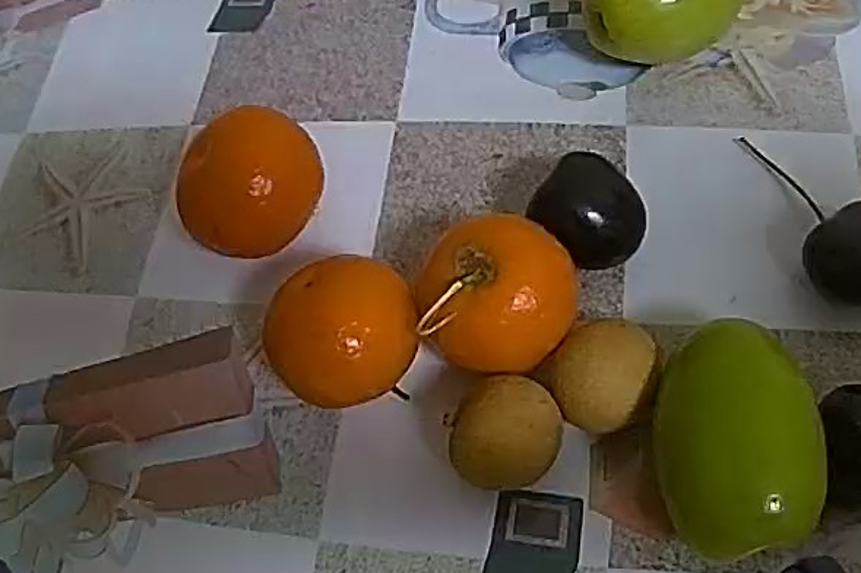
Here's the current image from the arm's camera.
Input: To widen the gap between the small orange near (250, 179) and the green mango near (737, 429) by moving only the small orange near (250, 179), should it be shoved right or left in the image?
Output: Left.
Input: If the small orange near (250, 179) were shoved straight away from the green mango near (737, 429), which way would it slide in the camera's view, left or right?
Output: Left.
